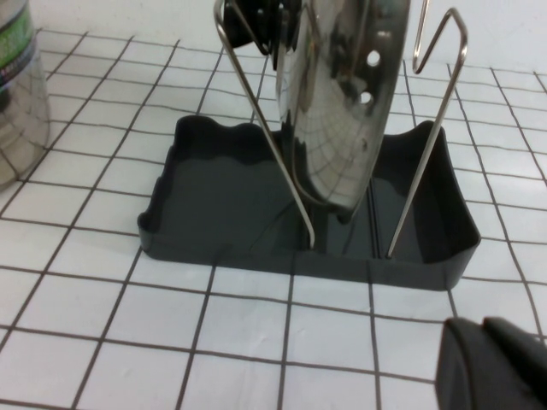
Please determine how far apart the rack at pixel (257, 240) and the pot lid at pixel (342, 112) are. about 0.153m
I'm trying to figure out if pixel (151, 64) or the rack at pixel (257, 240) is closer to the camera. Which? the rack at pixel (257, 240)
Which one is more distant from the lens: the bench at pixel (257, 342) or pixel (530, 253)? pixel (530, 253)
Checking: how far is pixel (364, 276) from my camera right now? about 0.320m
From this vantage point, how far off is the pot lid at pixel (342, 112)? about 0.216m
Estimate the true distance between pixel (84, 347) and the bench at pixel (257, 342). about 0.092m
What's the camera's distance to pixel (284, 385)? about 0.271m
